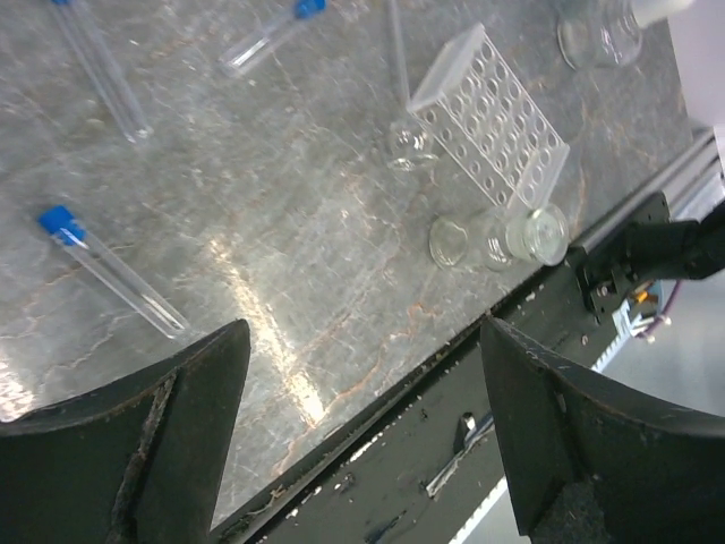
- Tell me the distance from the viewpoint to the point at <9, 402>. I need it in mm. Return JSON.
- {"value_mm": 198}
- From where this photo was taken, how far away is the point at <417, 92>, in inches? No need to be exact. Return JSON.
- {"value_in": 13}
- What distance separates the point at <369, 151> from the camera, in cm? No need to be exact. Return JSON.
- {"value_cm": 31}
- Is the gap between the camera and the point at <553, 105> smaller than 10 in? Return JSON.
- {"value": false}
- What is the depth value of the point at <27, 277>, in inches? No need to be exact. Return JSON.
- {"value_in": 8}
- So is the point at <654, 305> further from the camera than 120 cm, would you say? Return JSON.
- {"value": false}
